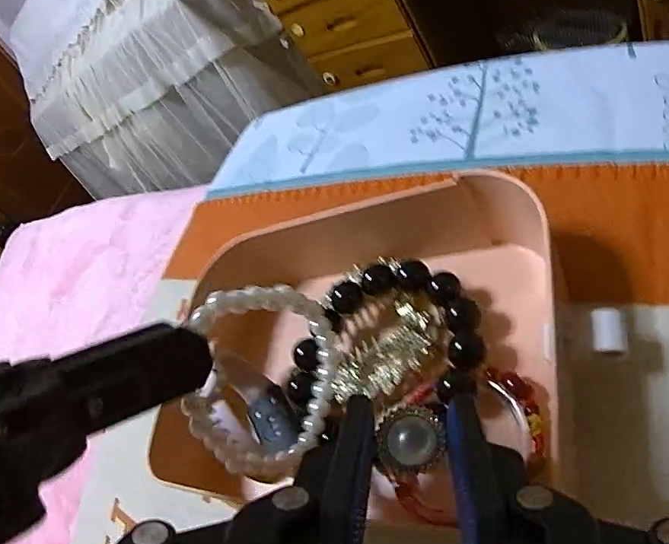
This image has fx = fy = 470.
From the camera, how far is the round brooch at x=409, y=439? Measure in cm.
~11.7 centimetres
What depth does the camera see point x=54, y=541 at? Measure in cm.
~48.4 centimetres
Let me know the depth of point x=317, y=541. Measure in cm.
~7.2 centimetres
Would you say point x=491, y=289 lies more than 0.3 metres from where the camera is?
Nope
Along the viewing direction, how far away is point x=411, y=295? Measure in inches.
~7.7 inches
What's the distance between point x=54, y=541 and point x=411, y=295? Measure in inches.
~25.0 inches
